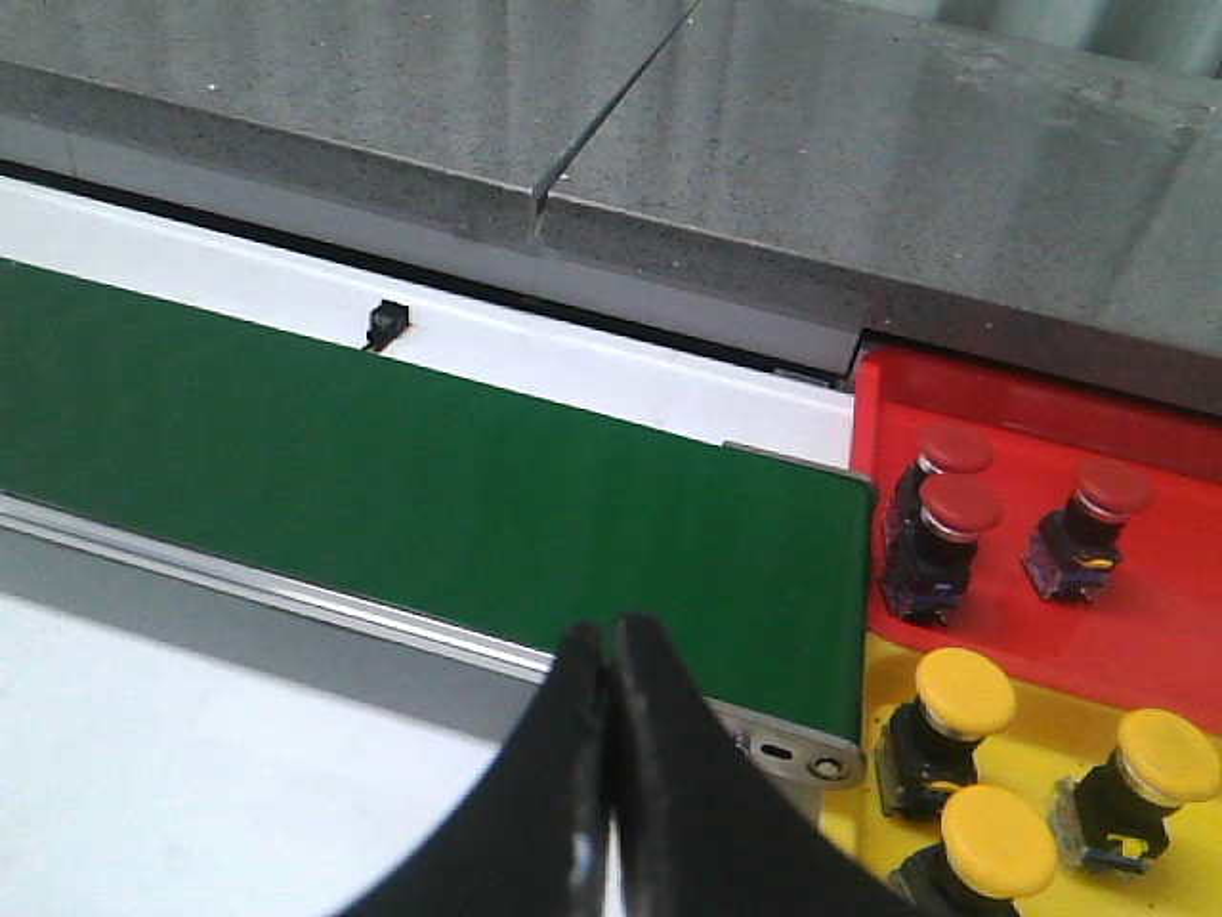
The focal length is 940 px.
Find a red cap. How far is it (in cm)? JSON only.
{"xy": [951, 444], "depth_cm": 47.7}
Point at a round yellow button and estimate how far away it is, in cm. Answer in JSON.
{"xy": [999, 845], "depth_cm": 31.6}
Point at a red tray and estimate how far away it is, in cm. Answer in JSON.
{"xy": [1142, 648], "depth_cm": 48.5}
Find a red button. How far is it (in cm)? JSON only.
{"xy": [961, 505], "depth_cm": 44.2}
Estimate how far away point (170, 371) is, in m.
0.46
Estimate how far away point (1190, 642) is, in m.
0.49
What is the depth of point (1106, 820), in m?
0.37
